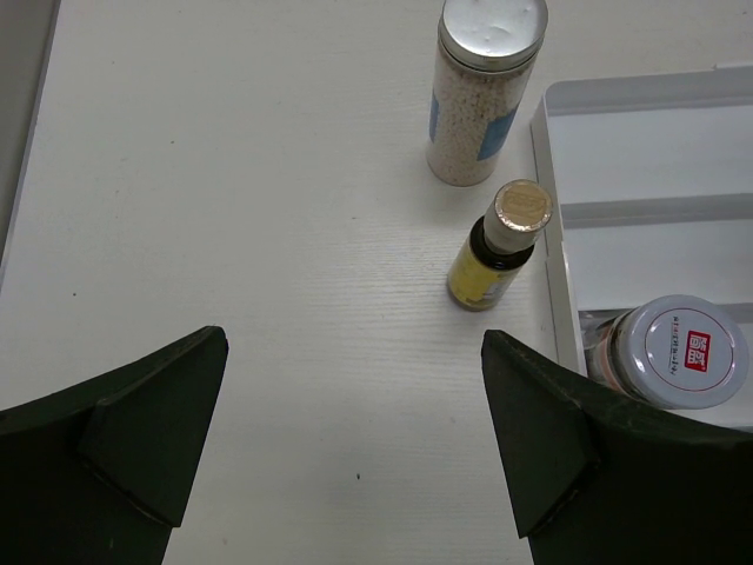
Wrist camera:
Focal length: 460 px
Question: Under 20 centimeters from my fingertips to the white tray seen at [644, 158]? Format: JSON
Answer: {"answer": false}

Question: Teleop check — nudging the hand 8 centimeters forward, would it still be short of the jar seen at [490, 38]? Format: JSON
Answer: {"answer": true}

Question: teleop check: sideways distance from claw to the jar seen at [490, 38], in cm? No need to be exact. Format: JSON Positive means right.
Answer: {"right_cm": 7}

